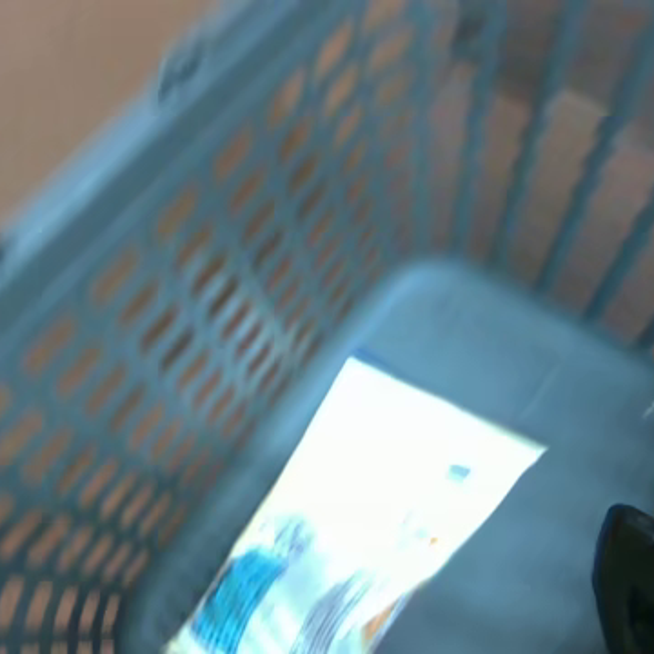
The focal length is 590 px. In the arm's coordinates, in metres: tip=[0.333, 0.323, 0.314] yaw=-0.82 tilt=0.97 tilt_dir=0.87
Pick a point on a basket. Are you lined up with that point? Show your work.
Basket: at (505, 193)
Where the gripper would land if lowered straight down: (355, 618)
Gap right in the image ~ 0.103 m
Gap up in the image ~ 0.213 m
Image right, in the arm's axes = (cos(yaw), sin(yaw)) = (cos(-0.82), sin(-0.82)) = (0.682, -0.731)
Image up, in the arm's axes = (-sin(yaw), cos(yaw)) = (0.731, 0.682)
Move = gap right * image right + gap up * image up = 0.103 * (0.682, -0.731) + 0.213 * (0.731, 0.682) = (0.226, 0.070) m
Target = tip + move = (0.333, 0.323) + (0.226, 0.070) = (0.559, 0.393) m
Length of the move = sqrt(0.226**2 + 0.070**2) = 0.237 m
Lined up (within 0.02 m)? 0.237 >= 0.02, so no
